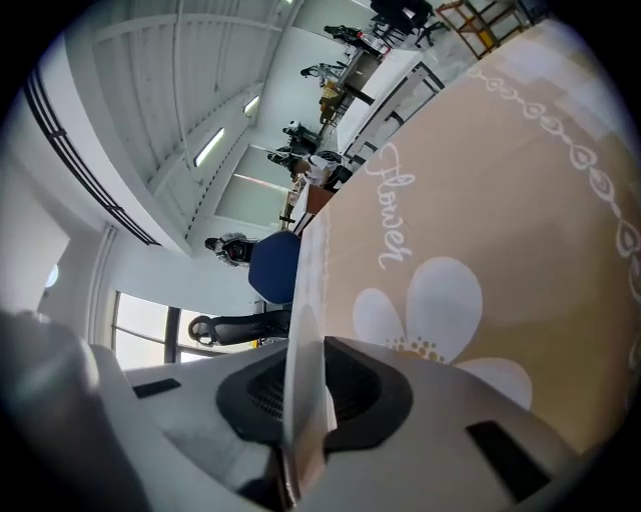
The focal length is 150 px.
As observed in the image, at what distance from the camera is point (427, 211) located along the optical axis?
109 millimetres

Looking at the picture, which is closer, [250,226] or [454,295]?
[454,295]

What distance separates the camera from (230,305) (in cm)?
293.6

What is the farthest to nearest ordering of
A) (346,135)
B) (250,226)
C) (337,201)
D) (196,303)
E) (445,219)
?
(250,226)
(196,303)
(346,135)
(337,201)
(445,219)

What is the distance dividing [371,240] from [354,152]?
92.6 centimetres

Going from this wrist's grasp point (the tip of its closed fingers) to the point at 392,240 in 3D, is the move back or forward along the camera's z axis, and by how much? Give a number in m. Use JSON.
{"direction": "forward", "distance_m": 0.036}

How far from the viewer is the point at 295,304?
14.96 inches

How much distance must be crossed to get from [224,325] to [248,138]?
5872 millimetres

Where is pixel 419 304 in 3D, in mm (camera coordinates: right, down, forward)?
(76, 33, 102)

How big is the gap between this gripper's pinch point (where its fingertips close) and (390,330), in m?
0.070

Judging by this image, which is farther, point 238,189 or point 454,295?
point 238,189

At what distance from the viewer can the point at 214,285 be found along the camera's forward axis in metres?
2.908

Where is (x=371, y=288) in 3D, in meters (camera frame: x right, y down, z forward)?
(0.054, 0.029, 0.156)

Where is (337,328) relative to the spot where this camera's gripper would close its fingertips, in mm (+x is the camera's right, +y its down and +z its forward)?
(29, 39, 90)

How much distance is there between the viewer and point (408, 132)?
13.4 cm

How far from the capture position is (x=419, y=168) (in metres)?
0.119

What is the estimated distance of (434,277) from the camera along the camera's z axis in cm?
9.5

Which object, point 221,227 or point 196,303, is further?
point 221,227

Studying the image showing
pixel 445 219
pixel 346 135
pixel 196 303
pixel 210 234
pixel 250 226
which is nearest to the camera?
pixel 445 219

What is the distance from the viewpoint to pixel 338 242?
0.245 m

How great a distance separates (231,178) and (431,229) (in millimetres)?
5100

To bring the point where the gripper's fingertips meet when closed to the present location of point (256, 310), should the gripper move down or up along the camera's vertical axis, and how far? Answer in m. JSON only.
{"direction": "down", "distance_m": 0.936}

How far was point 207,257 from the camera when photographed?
2.978 meters

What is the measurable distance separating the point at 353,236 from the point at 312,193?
1.392 m

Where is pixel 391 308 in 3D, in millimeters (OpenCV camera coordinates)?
(63, 43, 126)

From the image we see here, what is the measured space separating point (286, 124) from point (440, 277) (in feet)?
19.425

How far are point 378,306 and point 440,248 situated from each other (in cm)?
7.8
